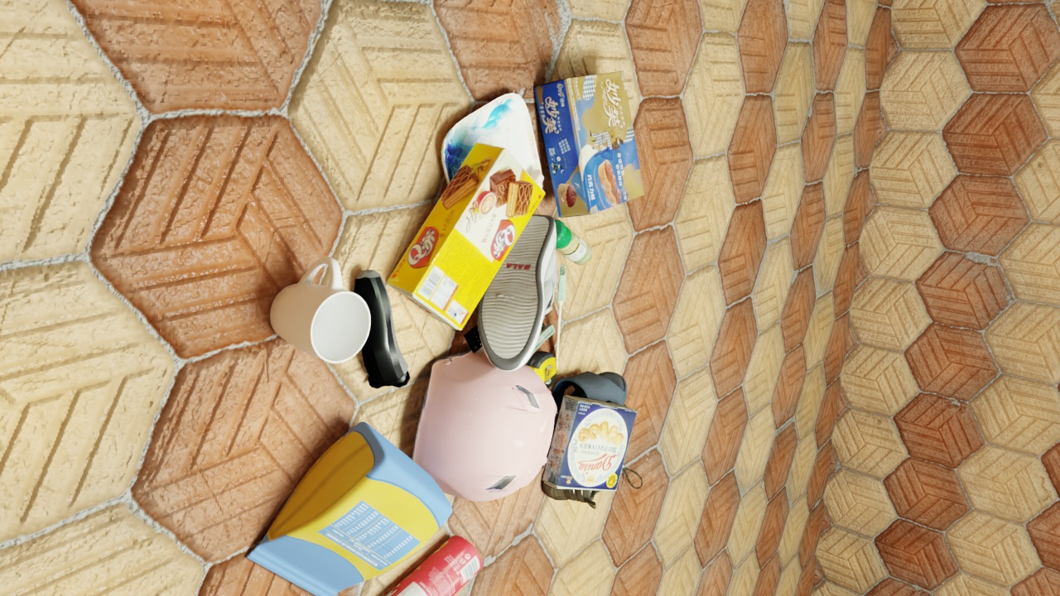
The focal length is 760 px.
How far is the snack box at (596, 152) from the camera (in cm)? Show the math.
Opposite edges: (577, 76), (601, 211)
True span across the view ~ 21.4 cm
Span in the image = sqrt((601 - 577)**2 + (211 - 76)**2) = 137 px
Depth = focal length * true span / span in the image = 760 * 21.4 / 137 = 118.7 cm
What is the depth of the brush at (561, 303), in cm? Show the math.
Opposite edges: (562, 264), (557, 355)
True span across the view ~ 15.0 cm
Span in the image = sqrt((562 - 557)**2 + (355 - 264)**2) = 91 px
Depth = focal length * true span / span in the image = 760 * 15.0 / 91 = 125.3 cm
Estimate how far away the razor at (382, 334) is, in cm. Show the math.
Opposite edges: (363, 270), (392, 386)
True span across the view ~ 15.2 cm
Span in the image = sqrt((392 - 363)**2 + (386 - 270)**2) = 120 px
Depth = focal length * true span / span in the image = 760 * 15.2 / 120 = 96.3 cm
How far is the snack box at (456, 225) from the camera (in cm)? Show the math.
Opposite edges: (516, 160), (422, 306)
True span across the view ~ 23.4 cm
Span in the image = sqrt((516 - 422)**2 + (306 - 160)**2) = 174 px
Depth = focal length * true span / span in the image = 760 * 23.4 / 174 = 102.2 cm
